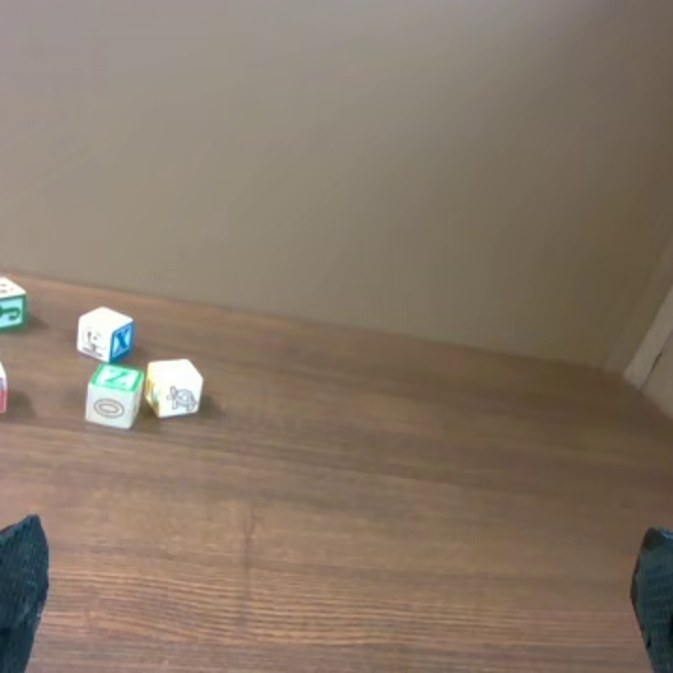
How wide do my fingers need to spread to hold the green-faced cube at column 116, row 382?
Just about 0.032 m.

